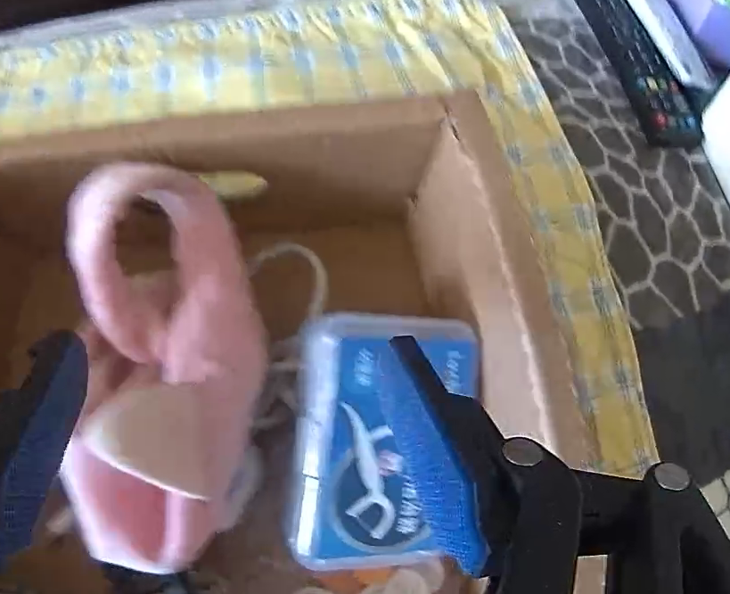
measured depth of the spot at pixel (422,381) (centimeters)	10
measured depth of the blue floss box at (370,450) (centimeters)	18
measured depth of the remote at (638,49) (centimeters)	33
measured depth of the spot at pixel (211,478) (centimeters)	17
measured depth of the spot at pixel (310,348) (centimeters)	18
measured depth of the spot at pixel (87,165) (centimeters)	19
